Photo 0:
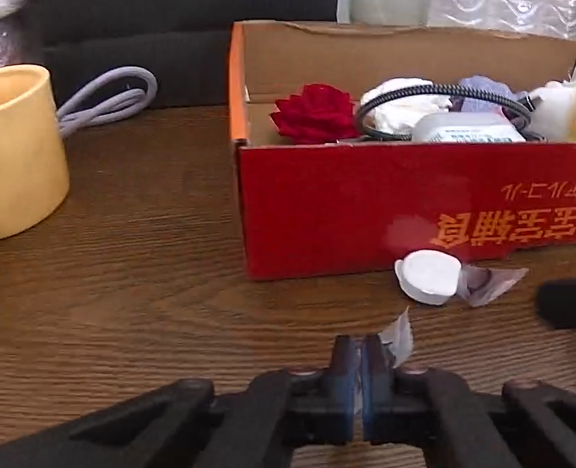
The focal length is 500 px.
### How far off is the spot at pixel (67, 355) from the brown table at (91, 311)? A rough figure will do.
Around 3 cm

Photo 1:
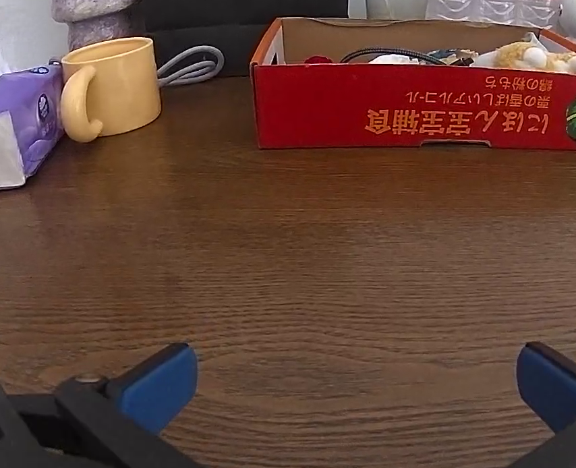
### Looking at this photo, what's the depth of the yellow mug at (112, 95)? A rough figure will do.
Around 43 cm

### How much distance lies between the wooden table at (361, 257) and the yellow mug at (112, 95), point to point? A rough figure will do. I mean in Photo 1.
Around 29 cm

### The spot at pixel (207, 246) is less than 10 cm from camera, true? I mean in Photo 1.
No

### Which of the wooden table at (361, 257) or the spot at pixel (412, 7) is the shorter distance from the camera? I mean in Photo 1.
The wooden table at (361, 257)

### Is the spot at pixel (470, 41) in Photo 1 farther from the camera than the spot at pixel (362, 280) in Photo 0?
Yes

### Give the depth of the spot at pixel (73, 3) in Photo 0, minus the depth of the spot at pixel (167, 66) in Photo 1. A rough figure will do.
-19 cm

